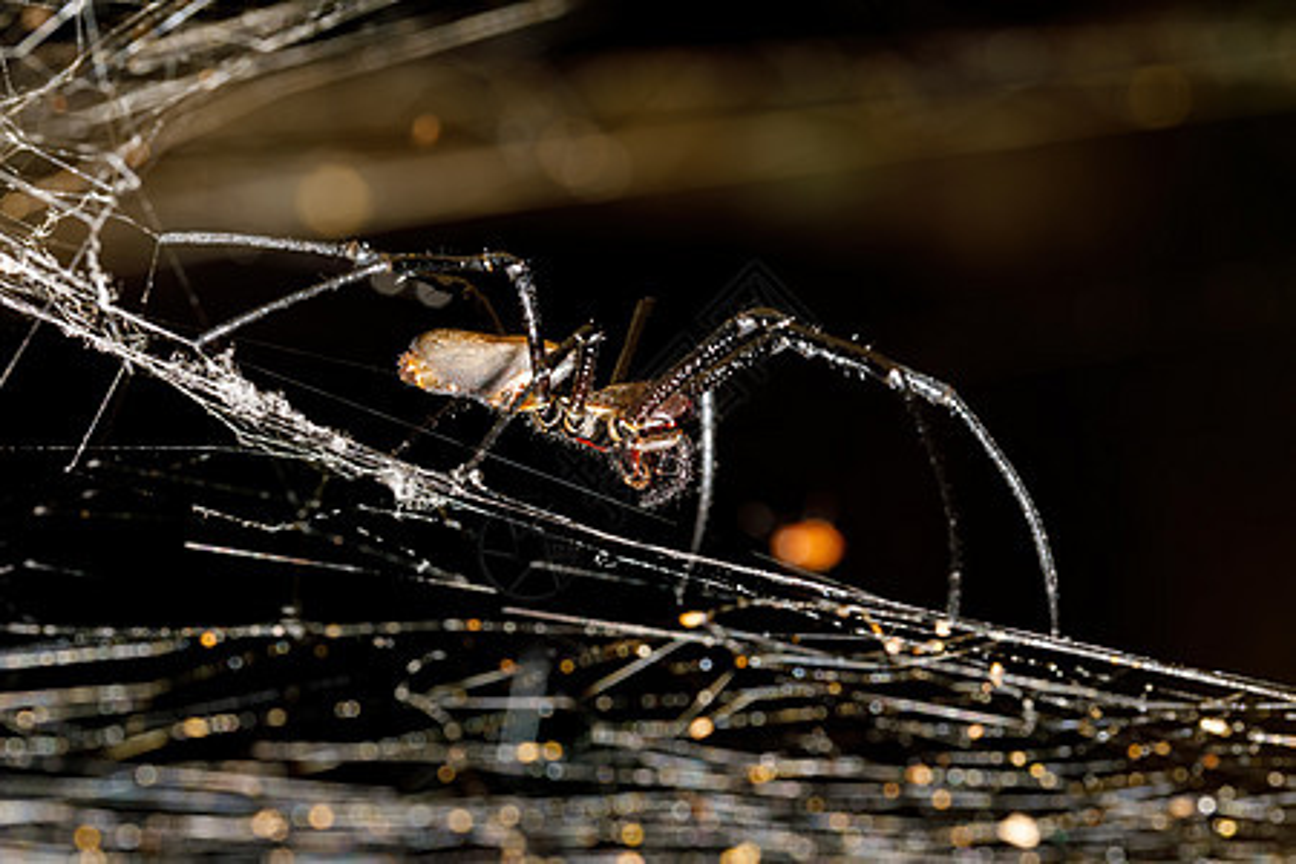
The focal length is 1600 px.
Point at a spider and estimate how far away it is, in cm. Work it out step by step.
Pixel: (574, 364)
Opposite edges: (159, 243), (1023, 485)
Span in pixels = √((1023 - 159)² + (485 - 243)²) = 897 px
True span ≈ 7.2 cm
Depth = focal length · true span / span in pixels = 1600 · 7.2 / 897 = 12.8 cm
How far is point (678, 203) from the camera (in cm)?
18.2
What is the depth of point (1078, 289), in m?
0.19
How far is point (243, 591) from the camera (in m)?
0.11
